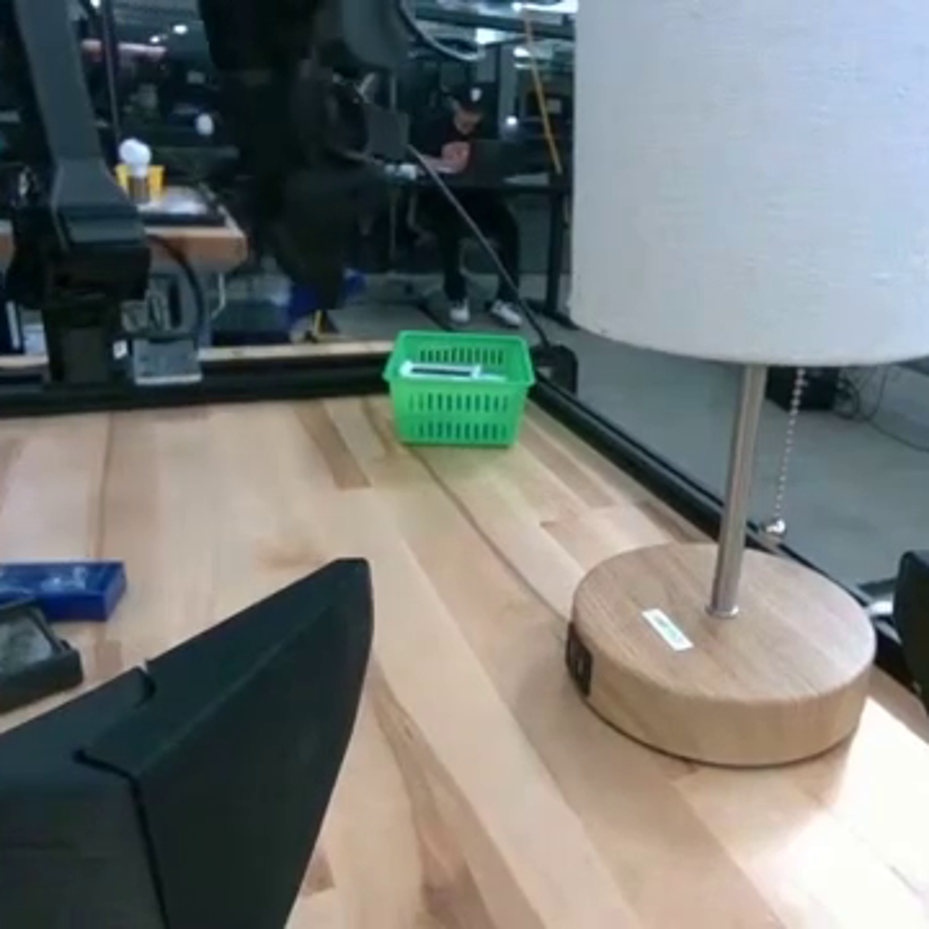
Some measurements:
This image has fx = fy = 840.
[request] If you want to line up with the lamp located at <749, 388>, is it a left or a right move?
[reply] The lamp located at <749, 388>? right.
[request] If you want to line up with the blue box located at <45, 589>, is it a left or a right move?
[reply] The blue box located at <45, 589>? left.
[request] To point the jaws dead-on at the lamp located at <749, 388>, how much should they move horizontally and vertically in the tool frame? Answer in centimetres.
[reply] Move the gripper 5.9 centimetres right and 3.4 centimetres down.
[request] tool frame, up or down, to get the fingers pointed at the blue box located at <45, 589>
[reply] You'd move down.
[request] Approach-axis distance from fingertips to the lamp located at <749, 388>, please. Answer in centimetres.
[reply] 22.8 centimetres forward.
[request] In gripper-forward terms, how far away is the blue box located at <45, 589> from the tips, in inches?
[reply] It's 10.0 inches.
